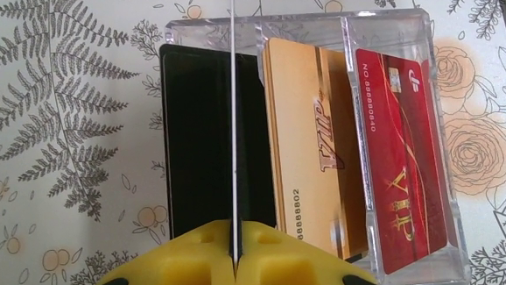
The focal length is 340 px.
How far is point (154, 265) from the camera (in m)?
0.070
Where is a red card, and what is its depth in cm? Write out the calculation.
Position in the image: (399, 118)
Edges: (391, 56), (418, 259)
Size in pixels = sqrt((418 - 391)^2 + (259 - 56)^2) = 205 px
Actual size: about 8.3 cm
Depth = focal length * actual size / size in pixels = 340 * 8.3 / 205 = 13.8 cm
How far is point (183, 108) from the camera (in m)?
0.119
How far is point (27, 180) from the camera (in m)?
0.194
